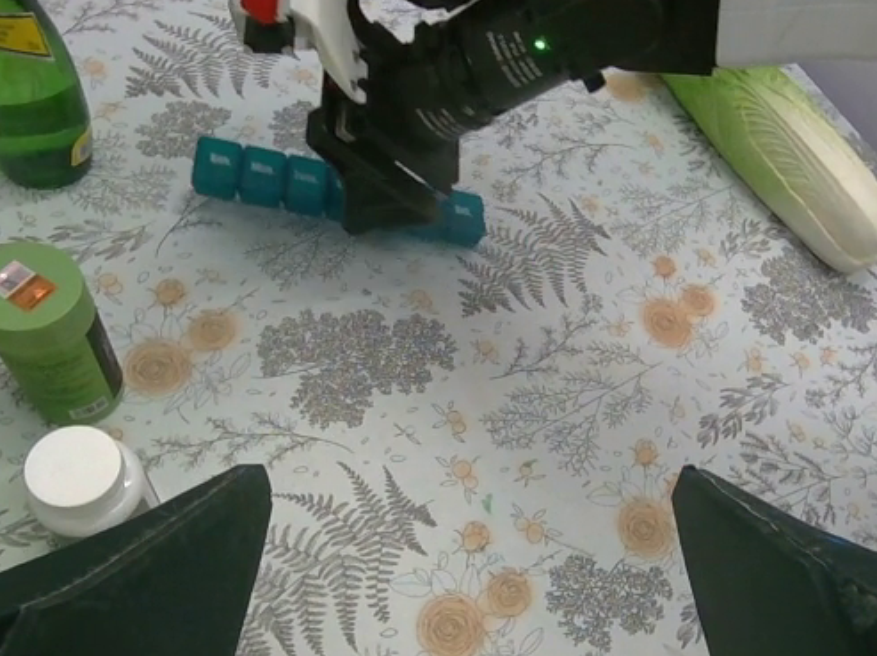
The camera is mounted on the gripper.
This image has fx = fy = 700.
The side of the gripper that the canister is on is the left.
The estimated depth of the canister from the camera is 311 millimeters.
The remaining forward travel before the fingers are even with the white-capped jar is 83 millimeters.
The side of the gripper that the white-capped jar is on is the left.
